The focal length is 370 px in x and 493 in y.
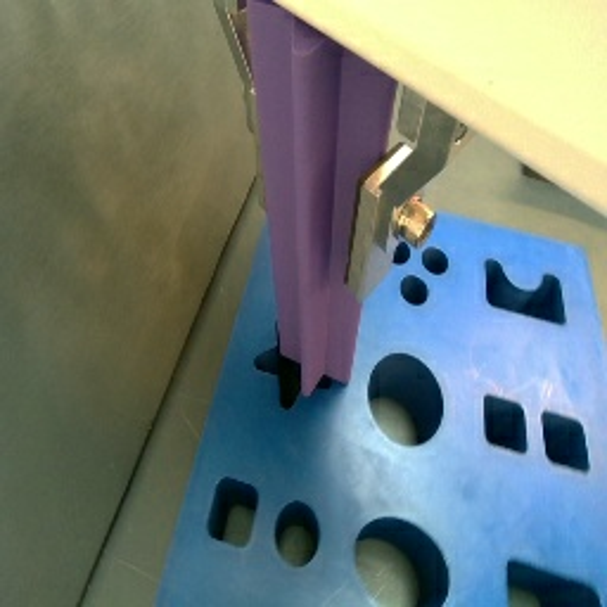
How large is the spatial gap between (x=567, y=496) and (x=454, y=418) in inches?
2.43

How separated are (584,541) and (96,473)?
26.8 centimetres

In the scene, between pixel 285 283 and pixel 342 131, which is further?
pixel 285 283

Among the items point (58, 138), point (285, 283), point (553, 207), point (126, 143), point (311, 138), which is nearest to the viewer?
point (311, 138)

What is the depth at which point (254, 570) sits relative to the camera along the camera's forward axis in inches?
6.97

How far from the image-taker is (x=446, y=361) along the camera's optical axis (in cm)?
22.5

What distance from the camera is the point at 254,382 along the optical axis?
8.59 inches

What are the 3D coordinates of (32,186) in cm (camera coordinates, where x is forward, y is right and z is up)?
(21.4, -15.4, 5.3)

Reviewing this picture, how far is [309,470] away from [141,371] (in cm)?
12.9

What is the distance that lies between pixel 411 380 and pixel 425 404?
1.4 centimetres

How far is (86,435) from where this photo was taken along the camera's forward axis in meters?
0.22

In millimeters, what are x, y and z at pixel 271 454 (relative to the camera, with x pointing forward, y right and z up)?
(201, -13, -60)

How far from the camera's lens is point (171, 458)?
24.8 centimetres

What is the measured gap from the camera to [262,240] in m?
0.26

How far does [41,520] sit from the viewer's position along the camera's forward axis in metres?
0.20

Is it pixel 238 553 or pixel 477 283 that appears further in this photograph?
pixel 477 283

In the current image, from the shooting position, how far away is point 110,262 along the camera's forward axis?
9.57 inches

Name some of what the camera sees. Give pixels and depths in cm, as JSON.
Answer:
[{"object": "board", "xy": [475, 487], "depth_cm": 19.4}]
